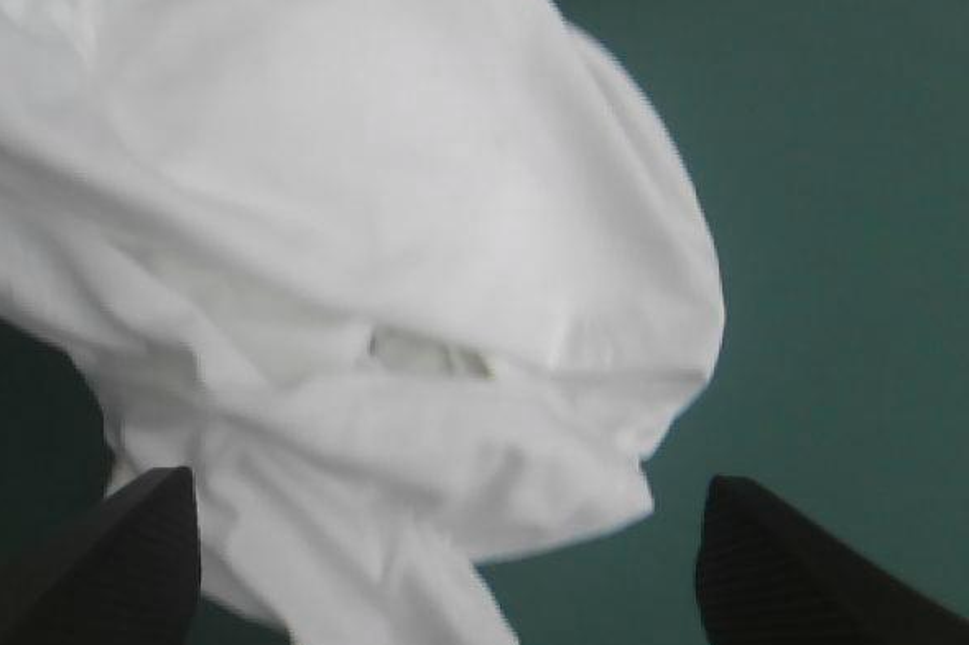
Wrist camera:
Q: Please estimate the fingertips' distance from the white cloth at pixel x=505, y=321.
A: 6.8 inches
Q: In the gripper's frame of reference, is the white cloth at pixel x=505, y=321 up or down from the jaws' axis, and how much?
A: down: 1.3 inches
